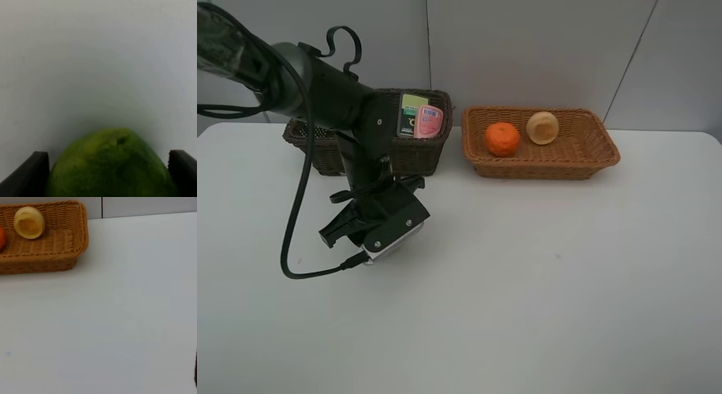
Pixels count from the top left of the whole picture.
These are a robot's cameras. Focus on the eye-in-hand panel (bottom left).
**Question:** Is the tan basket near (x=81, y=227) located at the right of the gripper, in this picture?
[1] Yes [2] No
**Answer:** 2

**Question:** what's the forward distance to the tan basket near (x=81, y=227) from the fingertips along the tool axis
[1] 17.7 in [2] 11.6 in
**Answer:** 1

